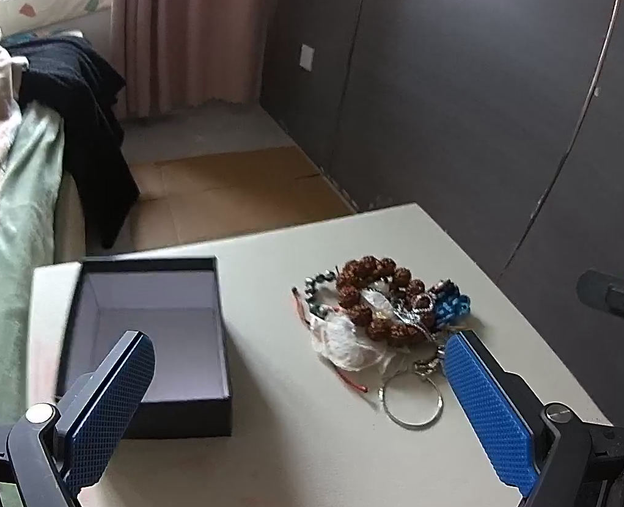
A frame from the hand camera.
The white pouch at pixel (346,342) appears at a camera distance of 280 millimetres.
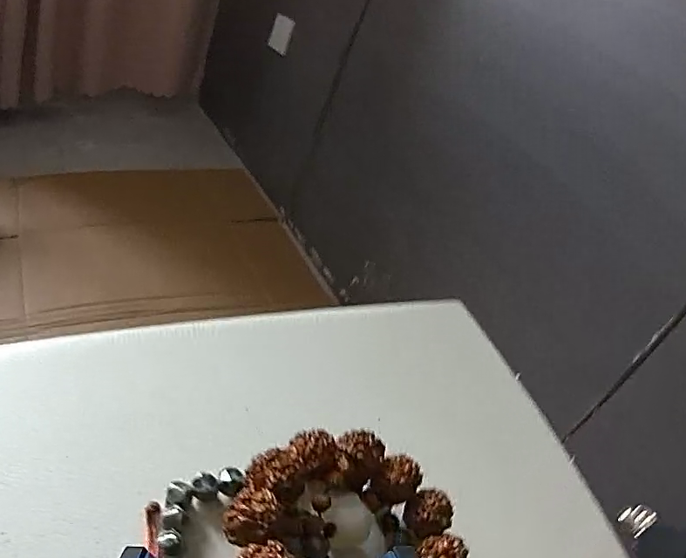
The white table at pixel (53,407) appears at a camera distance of 172 millimetres.
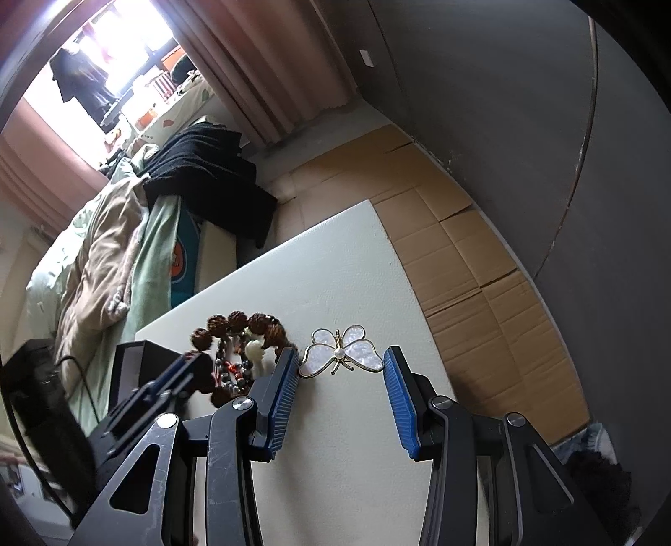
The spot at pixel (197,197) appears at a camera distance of 702 millimetres.
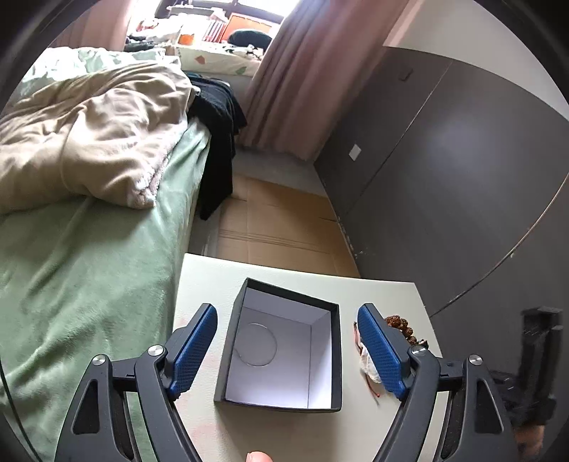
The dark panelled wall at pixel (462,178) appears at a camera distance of 577 millimetres.
